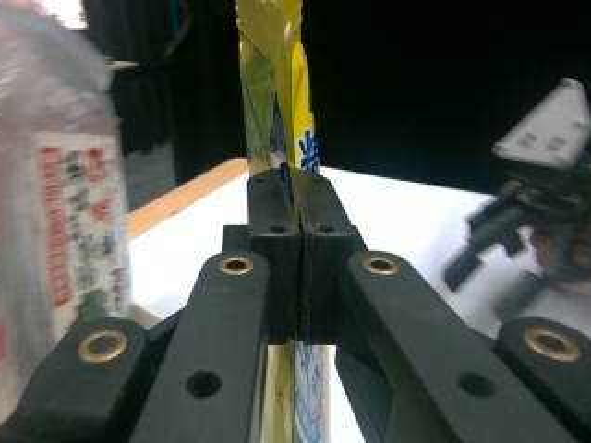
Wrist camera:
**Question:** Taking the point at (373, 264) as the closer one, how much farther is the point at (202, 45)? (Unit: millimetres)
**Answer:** 1346

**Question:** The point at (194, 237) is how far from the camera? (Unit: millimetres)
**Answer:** 509

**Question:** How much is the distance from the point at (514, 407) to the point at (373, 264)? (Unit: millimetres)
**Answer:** 35

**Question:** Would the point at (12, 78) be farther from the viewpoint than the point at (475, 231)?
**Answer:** no

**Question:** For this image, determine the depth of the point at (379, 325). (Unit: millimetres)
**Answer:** 65

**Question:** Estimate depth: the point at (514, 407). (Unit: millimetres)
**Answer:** 51

